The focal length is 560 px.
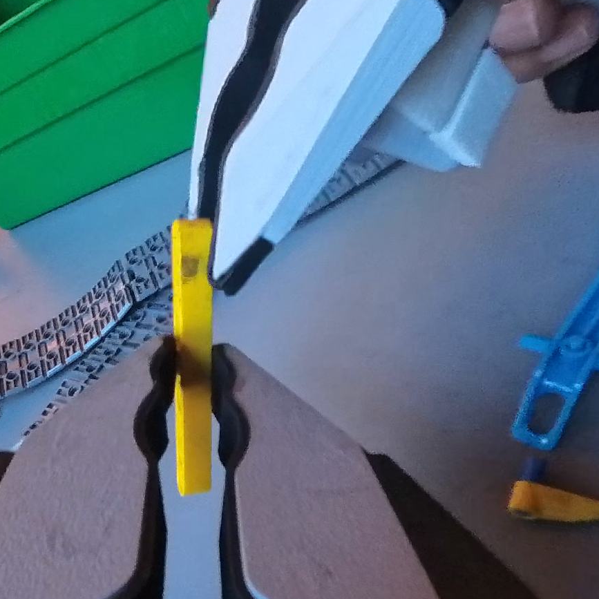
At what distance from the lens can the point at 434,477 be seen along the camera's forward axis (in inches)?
6.79

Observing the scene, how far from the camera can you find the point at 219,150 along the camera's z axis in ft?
0.438

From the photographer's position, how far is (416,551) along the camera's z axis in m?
0.076

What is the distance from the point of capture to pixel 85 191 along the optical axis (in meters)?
0.354

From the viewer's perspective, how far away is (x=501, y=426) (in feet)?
0.580

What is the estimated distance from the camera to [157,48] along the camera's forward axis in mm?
295

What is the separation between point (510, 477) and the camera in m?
0.166

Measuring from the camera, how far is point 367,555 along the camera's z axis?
74mm

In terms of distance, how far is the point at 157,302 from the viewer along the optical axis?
25.5cm
